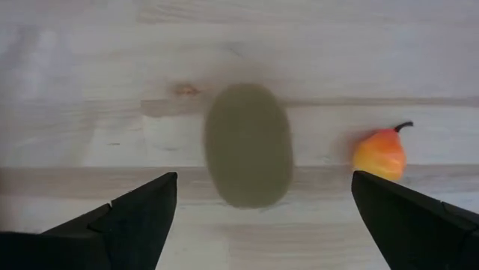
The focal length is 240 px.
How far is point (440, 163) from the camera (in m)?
0.170
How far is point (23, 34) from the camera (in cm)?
14.9
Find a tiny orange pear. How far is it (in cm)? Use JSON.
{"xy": [379, 153], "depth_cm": 14.6}
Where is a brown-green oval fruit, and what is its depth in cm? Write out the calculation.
Position in the image: (248, 146)
Endpoints: (242, 83), (253, 208)
Apparent size = sqrt((253 - 242)**2 + (208 - 83)**2) = 125 px
Real size ~ 9.0 cm
Distance = focal length * real size / apparent size = 240 * 9.0 / 125 = 17.3 cm
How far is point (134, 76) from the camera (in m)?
0.156
